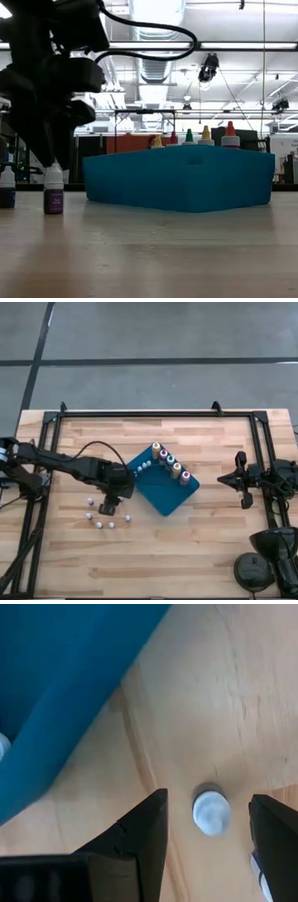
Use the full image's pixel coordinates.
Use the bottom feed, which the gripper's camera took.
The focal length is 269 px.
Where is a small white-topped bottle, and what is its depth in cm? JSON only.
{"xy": [209, 810], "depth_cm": 11.6}
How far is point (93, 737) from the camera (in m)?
0.15
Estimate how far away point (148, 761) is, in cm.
15.4
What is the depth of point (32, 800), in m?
0.14
